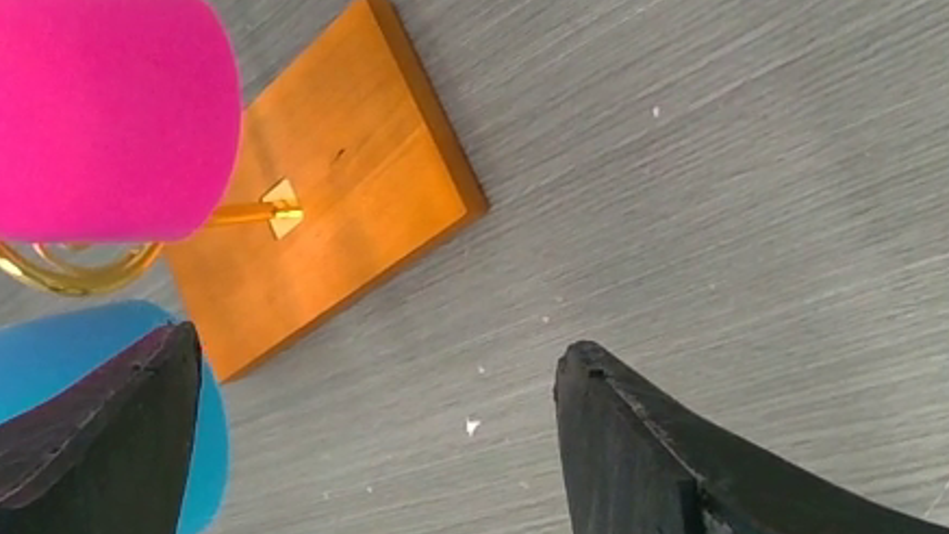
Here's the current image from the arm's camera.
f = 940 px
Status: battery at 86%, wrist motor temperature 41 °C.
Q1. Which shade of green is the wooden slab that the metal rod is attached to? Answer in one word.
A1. Orange

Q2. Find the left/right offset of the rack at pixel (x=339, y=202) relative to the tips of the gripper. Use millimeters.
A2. Left: 24 mm

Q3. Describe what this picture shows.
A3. Two dark gripper fingers reach over a streaky grey surface, near a rounded pink object, a rounded blue object and a gold metal stand on an orange-brown wooden base.

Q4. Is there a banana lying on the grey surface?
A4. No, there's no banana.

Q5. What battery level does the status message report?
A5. The battery is at 86%.

